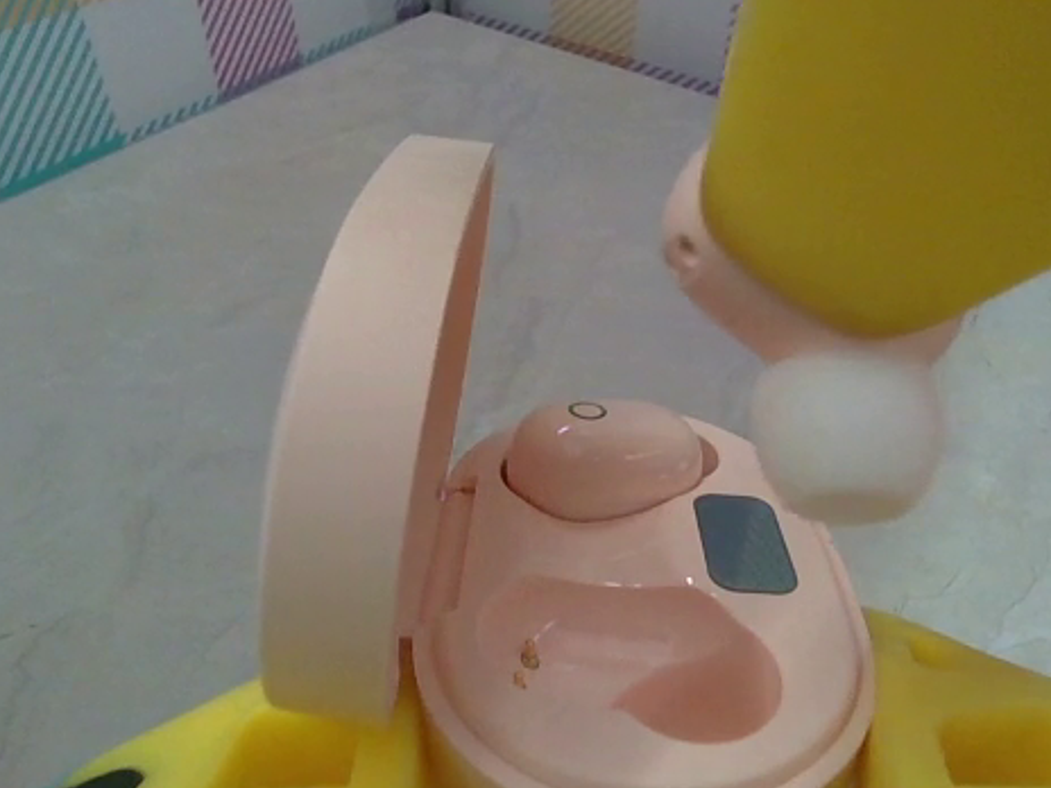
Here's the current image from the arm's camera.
How long is the pink earbud at pixel (590, 458) in reality? Reply in plain English.
In real life, the pink earbud at pixel (590, 458) is about 2.0 centimeters long.
please estimate depth for the pink charging case at pixel (630, 639)
Reply in plain English.
From the lens, the pink charging case at pixel (630, 639) is about 7.4 centimeters away.
